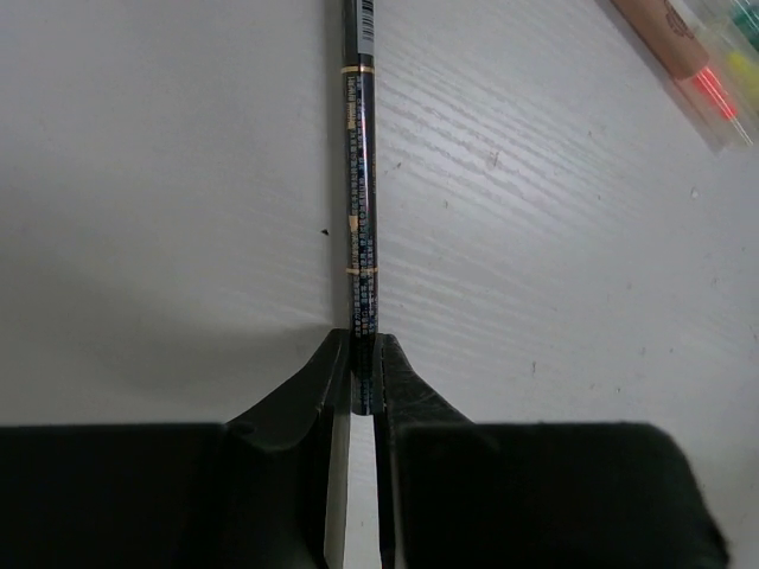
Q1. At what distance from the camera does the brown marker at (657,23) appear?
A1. About 6.0 inches from the camera.

